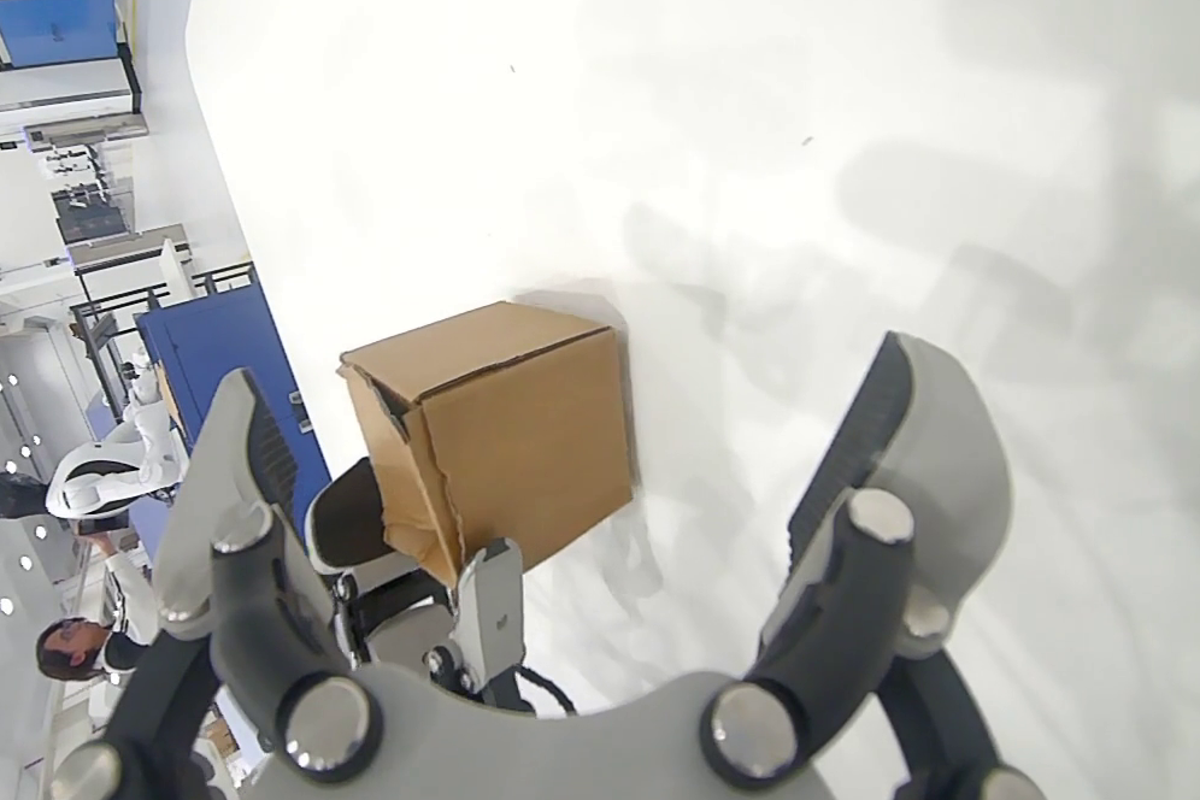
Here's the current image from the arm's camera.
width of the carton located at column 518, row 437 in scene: 102 mm
